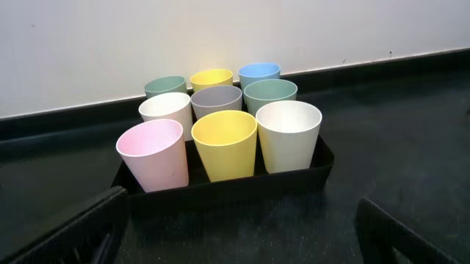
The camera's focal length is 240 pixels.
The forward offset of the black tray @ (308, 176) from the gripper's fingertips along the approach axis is 5.7 inches.
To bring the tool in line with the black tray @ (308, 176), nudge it right.
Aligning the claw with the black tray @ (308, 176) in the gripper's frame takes 3.0 inches to the right and 3.3 inches down.
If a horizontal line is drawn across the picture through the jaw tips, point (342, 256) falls below it.
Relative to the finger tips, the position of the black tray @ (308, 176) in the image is higher.
